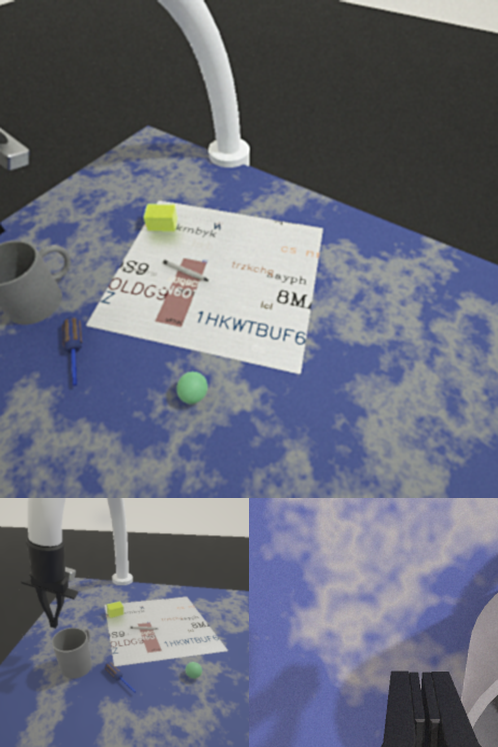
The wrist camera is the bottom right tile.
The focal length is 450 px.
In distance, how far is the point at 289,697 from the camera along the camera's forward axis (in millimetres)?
259

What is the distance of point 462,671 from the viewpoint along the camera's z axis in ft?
0.750

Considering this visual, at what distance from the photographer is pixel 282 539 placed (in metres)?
0.232

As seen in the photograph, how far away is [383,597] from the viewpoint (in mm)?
228

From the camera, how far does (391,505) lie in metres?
0.214

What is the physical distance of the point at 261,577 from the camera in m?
0.242

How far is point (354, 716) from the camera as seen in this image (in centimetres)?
25.2

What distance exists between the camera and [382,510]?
0.707ft
